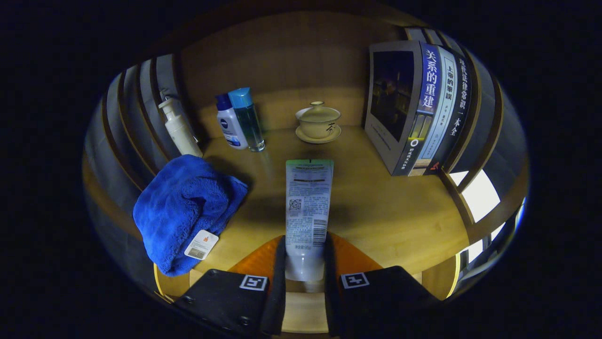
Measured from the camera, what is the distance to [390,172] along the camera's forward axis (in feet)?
0.764

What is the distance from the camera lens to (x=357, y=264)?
0.078m

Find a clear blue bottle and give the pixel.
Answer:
(248, 120)

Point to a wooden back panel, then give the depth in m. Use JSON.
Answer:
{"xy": [287, 61], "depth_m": 0.231}

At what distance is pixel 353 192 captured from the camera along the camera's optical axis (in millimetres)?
214

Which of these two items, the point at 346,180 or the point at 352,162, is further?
the point at 352,162

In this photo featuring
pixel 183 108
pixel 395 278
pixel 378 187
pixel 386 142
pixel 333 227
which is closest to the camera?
pixel 395 278

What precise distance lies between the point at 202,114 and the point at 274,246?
0.410m

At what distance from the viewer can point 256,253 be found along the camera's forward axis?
10.0 centimetres

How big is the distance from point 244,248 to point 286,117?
32.3 cm

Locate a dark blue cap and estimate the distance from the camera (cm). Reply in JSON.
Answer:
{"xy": [223, 101], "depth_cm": 22.8}

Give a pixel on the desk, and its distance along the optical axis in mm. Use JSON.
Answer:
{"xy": [385, 212], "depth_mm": 183}

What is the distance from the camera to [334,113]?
262 millimetres

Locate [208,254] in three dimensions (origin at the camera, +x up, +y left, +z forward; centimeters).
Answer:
(-12.3, 13.1, 15.0)

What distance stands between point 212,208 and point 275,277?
0.400 feet

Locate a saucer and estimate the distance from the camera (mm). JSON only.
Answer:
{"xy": [319, 141], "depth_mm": 291}

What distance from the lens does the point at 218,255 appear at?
15.2cm

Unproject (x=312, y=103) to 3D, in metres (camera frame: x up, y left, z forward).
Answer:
(0.156, -0.015, 0.261)

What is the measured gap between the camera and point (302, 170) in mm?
132

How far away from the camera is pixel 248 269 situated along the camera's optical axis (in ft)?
0.247

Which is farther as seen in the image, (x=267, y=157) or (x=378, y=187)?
(x=267, y=157)

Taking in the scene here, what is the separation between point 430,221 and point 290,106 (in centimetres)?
37.3
